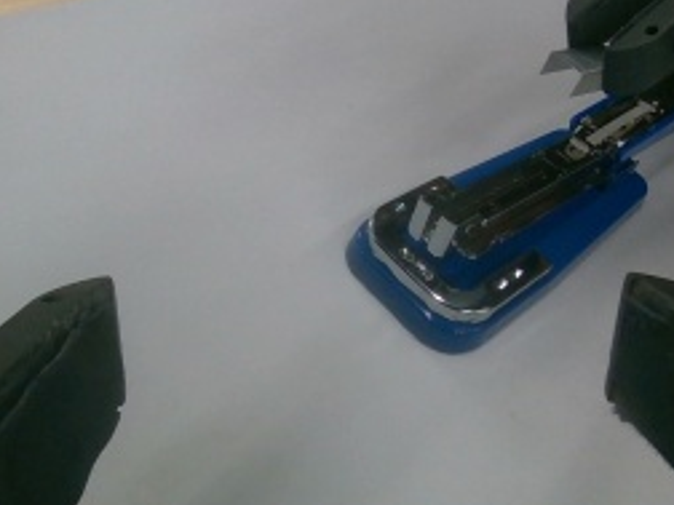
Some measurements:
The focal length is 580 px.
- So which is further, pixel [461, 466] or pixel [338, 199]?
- That's pixel [338, 199].
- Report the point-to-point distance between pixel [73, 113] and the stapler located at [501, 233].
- Looks like 17.7 cm.
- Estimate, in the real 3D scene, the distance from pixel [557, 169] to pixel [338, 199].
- About 8.1 cm, straight-line.
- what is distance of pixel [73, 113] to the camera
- Looks like 23.7 cm.
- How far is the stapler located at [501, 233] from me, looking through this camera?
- Close to 19.2 cm.
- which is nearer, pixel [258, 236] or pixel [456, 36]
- Pixel [258, 236] is the nearer one.
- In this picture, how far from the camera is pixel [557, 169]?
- Around 21.5 cm.
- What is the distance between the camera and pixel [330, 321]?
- I'd say 19.0 cm.
